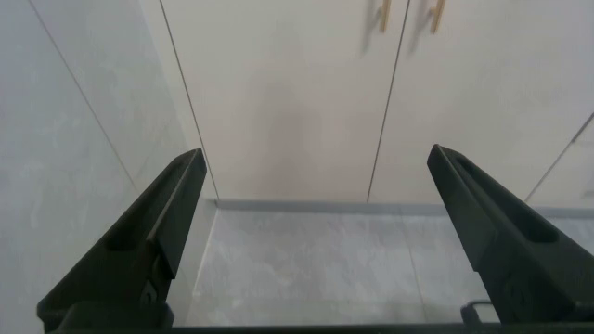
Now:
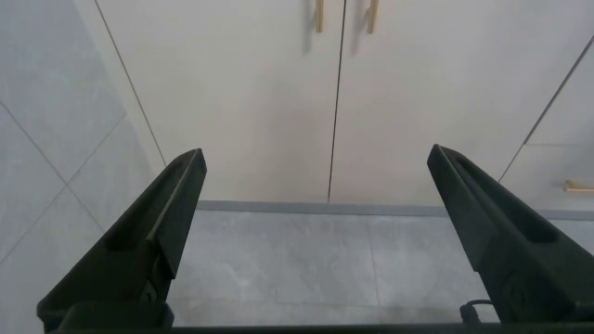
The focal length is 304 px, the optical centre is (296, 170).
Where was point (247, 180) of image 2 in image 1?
[288, 179]
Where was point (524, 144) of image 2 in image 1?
[572, 143]
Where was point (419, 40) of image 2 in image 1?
[479, 39]
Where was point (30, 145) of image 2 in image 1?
[105, 142]
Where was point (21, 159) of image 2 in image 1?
[99, 156]
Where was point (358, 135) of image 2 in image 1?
[406, 135]
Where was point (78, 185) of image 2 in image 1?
[140, 183]
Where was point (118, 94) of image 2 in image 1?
[170, 93]
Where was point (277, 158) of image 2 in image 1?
[322, 157]
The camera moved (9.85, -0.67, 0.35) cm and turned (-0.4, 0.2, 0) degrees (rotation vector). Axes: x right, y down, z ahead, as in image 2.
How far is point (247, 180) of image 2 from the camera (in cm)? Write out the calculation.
Same point in image 1: (288, 179)
Lens distortion: small
Corrected for the turn = (288, 179) rotated by (0.4, -0.2, 0) degrees = (287, 177)
Disparity in x = 287 - 247 = 40 px
Pixels from centre = 287 - 296 = -9 px
Depth = (focal length * move right - pixels from centre * move ahead) / disparity = (304 * 9.85 - (-9) * 0.35) / 40 = (2994.4 - (-3.15)) / 40 = 2997.55 / 40 = 74.9 cm
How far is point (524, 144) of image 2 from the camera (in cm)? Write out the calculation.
Same point in image 1: (572, 143)
Lens distortion: small
Corrected for the turn = (572, 143) rotated by (0.4, -0.2, 0) degrees = (570, 141)
Disparity in x = 570 - 524 = 46 px
Pixels from centre = 570 - 296 = 274 px
Depth = (focal length * move right - pixels from centre * move ahead) / disparity = (304 * 9.85 - 274 * 0.35) / 46 = (2994.4 - 95.9) / 46 = 2898.5 / 46 = 63.0 cm
